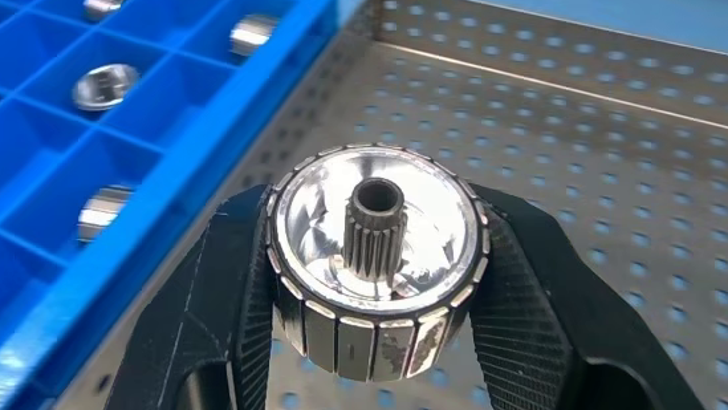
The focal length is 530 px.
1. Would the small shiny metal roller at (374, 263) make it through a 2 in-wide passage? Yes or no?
Yes
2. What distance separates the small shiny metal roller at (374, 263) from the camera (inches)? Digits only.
3.0
